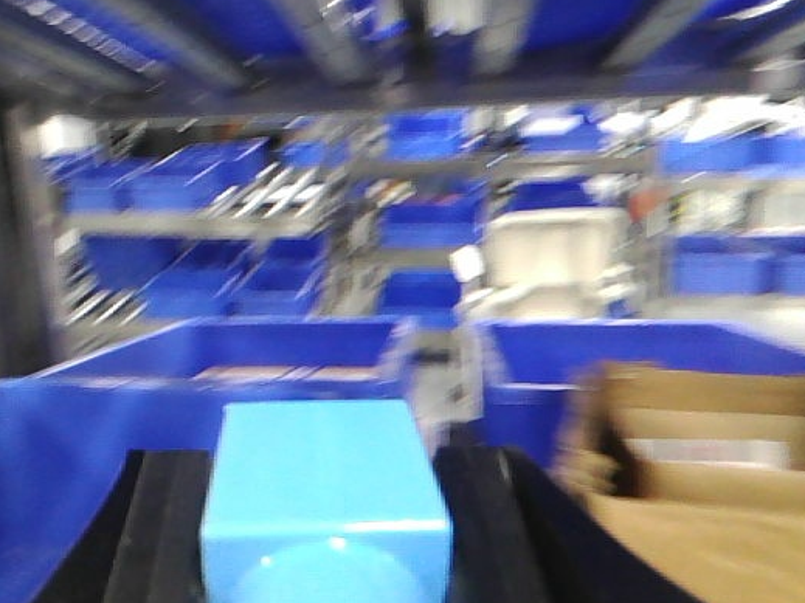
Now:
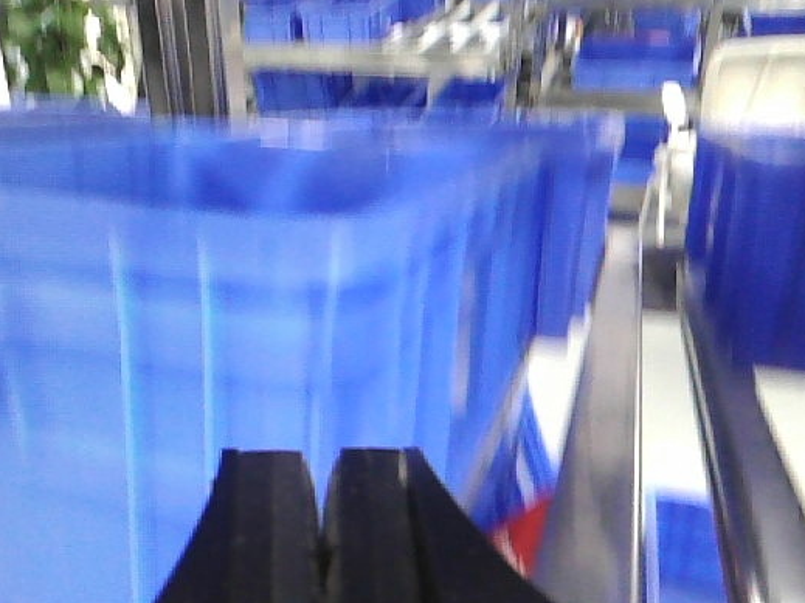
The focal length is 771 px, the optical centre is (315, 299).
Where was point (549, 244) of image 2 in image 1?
hidden
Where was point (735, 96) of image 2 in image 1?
[512, 259]
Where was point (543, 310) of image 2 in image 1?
hidden
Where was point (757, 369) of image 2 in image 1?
hidden
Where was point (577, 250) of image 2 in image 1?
hidden
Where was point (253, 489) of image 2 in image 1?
on the gripper
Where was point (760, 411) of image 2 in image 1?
hidden
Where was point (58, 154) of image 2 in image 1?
out of view
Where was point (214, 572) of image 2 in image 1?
on the gripper
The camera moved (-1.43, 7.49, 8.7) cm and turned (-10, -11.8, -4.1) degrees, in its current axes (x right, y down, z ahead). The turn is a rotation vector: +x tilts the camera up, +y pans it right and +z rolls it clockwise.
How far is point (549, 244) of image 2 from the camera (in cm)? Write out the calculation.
In image 1: hidden, so can't triangulate
Depth by eye ≈ 59.5 cm
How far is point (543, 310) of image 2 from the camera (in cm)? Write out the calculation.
In image 1: hidden, so can't triangulate
Depth by eye ≈ 62.6 cm
